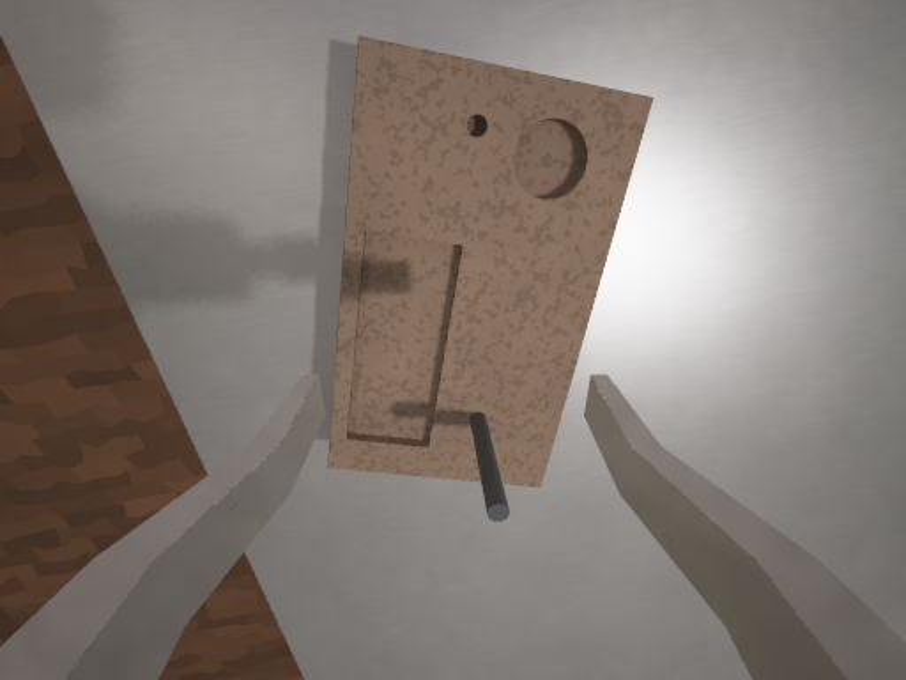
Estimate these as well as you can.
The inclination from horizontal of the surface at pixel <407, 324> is 0°.
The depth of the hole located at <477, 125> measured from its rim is 9 mm.
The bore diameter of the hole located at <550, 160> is 32 mm.
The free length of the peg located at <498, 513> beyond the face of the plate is 67 mm.
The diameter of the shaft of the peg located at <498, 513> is 9 mm.
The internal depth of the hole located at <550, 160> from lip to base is 8 mm.
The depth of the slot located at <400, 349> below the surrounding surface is 6 mm.
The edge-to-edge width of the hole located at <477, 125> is 9 mm.
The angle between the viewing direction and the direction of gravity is 21°.
